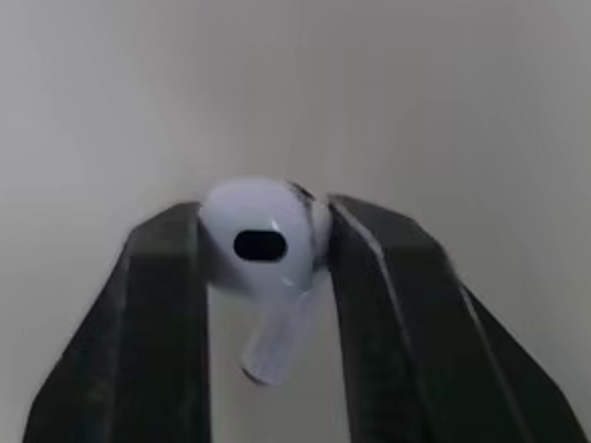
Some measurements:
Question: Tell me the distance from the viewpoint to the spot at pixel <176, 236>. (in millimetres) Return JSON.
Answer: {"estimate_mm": 81}

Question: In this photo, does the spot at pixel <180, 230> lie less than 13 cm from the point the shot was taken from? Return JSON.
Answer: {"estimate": true}

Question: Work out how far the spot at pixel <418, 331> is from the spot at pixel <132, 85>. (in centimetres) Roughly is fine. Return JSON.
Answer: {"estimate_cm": 6}

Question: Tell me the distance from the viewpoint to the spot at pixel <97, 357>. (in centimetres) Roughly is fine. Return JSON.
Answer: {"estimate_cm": 7}

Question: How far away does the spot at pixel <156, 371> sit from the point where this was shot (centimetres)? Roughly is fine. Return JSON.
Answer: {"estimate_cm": 7}

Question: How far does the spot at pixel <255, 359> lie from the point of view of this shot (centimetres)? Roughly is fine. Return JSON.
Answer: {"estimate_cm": 11}

